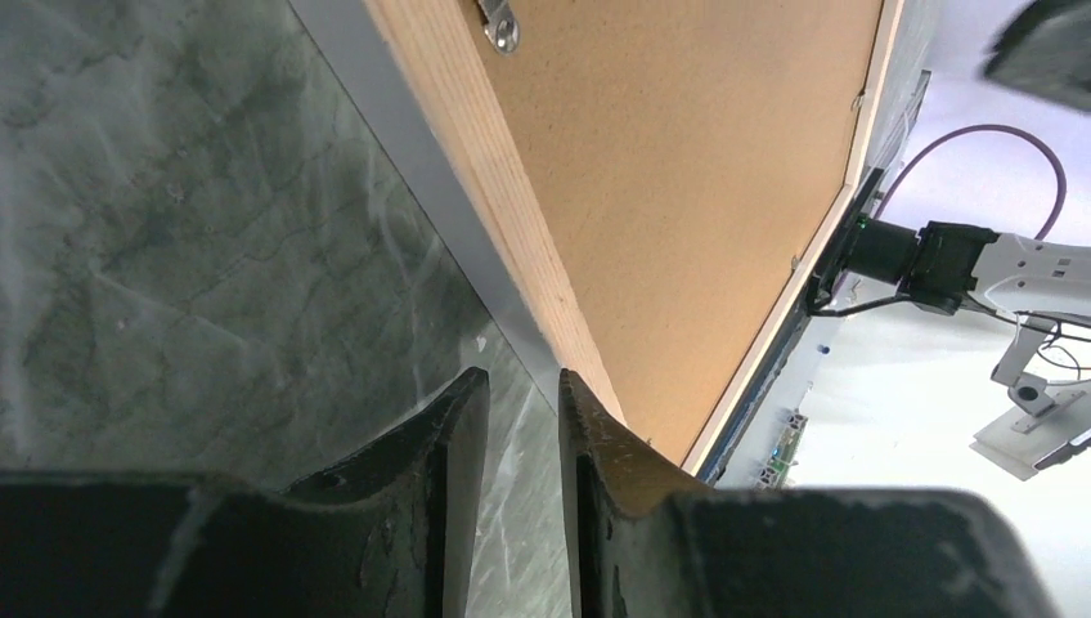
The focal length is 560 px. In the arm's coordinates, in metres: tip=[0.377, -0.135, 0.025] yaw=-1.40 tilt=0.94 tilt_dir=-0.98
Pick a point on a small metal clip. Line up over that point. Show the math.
Small metal clip: pixel (502, 25)
Going straight down, the gripper lands at: (477, 354)
Offset right in the picture: about 0.005 m
Offset up in the picture: about 0.084 m
Picture right, in the arm's axes = (cos(yaw), sin(yaw)) = (cos(-1.40), sin(-1.40)) = (0.170, -0.985)
Picture up, in the arm's axes = (-sin(yaw), cos(yaw)) = (0.985, 0.170)
Move = offset right * picture right + offset up * picture up = 0.005 * (0.170, -0.985) + 0.084 * (0.985, 0.170) = (0.084, 0.009) m
Goal = tip + move = (0.377, -0.135) + (0.084, 0.009) = (0.461, -0.126) m
Distance to move = sqrt(0.084^2 + 0.009^2) = 0.084 m
Lined up to begin with (within 0.02 m)? 0.084 >= 0.02, so no
